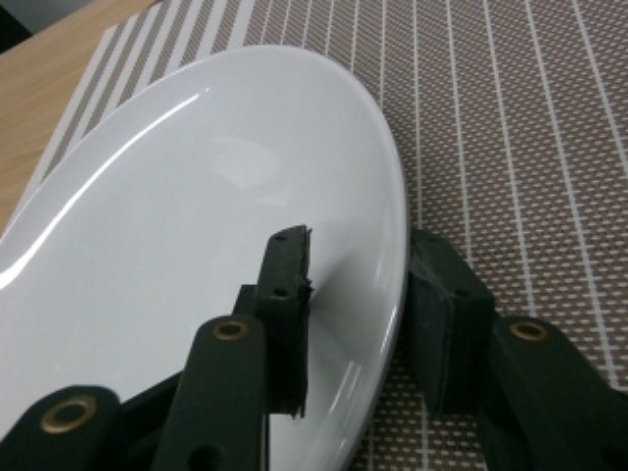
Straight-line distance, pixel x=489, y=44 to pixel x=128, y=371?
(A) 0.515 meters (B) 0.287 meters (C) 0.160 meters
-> C
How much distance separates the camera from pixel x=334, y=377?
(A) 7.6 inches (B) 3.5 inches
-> B
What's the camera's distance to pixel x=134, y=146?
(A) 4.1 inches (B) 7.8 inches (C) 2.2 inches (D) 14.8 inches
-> B
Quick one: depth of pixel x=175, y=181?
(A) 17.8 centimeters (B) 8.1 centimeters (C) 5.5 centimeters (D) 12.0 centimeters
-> A
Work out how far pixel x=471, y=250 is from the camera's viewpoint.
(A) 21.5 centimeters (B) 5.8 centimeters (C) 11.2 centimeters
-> C
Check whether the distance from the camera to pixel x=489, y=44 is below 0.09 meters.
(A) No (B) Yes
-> A
